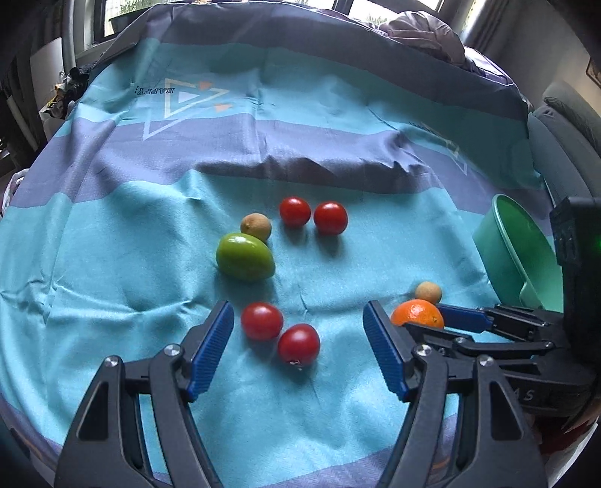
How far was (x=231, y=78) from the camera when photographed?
0.348 m

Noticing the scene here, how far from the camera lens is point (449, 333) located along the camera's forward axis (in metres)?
0.111

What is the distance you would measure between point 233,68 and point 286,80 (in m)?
0.113

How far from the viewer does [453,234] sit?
0.225 meters

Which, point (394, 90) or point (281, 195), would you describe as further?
point (394, 90)

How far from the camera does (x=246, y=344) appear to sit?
0.473 ft

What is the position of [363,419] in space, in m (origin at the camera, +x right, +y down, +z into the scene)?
(0.042, 0.117, 0.119)

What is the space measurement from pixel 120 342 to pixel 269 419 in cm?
11.7

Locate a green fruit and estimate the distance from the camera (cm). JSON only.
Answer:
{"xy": [245, 256], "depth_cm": 15.6}

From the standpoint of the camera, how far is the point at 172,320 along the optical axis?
11.7cm

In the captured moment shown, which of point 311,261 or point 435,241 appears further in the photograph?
point 435,241

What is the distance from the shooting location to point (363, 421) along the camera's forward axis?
0.385 ft

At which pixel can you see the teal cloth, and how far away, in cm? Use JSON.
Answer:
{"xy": [113, 262], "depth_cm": 14.8}

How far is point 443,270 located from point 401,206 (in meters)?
0.091

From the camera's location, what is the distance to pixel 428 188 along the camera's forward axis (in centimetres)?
25.8

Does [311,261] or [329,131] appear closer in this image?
[311,261]

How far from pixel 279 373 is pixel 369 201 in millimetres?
199

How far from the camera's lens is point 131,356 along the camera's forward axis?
0.115 m

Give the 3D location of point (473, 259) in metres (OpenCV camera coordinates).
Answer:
(0.189, 0.015, 0.203)
